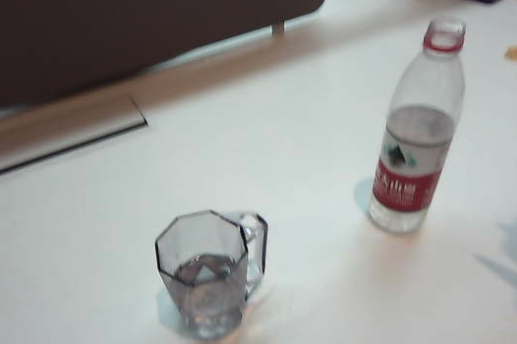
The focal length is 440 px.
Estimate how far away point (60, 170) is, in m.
0.62
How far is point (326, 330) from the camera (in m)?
0.43
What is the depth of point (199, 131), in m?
0.66
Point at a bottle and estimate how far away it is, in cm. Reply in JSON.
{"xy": [426, 105], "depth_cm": 39.9}
